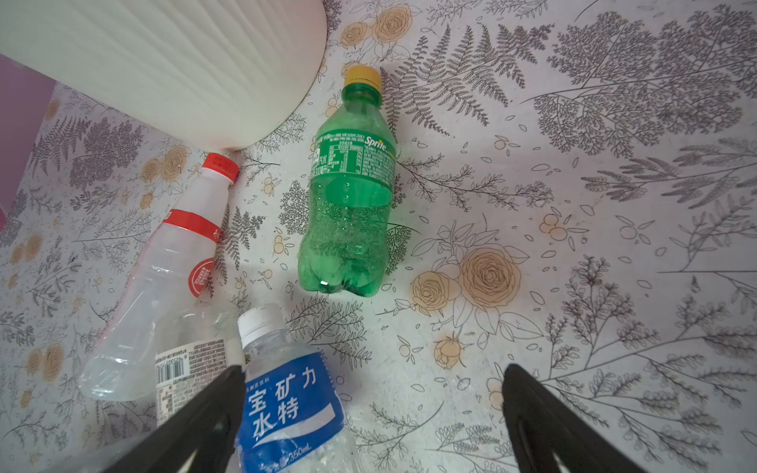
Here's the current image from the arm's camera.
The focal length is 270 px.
the green soda bottle near column 343, row 258 width estimate - 55 mm
distance camera to the Pocari Sweat bottle near column 293, row 437 - 145 mm
estimated depth of the green soda bottle near column 343, row 258 - 168 mm
